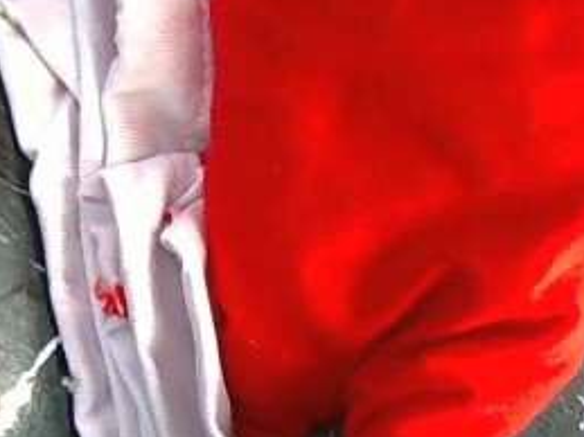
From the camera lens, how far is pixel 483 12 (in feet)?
0.378

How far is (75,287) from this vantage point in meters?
0.137

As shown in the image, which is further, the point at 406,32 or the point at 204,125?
the point at 204,125

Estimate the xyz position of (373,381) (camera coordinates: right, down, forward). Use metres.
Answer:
(0.011, 0.023, 0.122)

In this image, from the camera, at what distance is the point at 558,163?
0.114m

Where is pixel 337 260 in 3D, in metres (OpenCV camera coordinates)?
(0.006, 0.006, 0.122)

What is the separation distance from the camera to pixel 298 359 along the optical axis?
5.00 inches

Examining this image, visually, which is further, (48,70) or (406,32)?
(48,70)

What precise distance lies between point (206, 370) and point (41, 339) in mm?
26

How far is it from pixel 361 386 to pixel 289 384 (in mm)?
11

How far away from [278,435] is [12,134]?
59 mm

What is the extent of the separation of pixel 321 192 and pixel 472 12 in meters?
0.031

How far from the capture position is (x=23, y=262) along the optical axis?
0.133m

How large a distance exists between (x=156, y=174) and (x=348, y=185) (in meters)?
0.030

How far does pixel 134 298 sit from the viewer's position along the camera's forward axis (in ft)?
0.423

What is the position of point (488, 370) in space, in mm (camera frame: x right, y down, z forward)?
(27, 21, 116)

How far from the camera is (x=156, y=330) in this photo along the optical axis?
0.129 meters

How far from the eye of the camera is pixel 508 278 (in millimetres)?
114

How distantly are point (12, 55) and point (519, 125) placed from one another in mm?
72

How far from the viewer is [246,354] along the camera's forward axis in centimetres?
12.9
